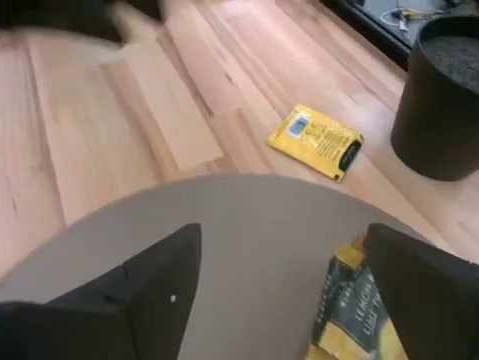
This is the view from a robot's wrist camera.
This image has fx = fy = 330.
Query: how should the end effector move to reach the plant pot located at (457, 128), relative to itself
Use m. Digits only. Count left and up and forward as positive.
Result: (-0.14, 0.01, 0.14)
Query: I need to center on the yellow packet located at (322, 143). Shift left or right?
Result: right
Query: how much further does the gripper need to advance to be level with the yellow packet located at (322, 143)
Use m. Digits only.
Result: 0.20
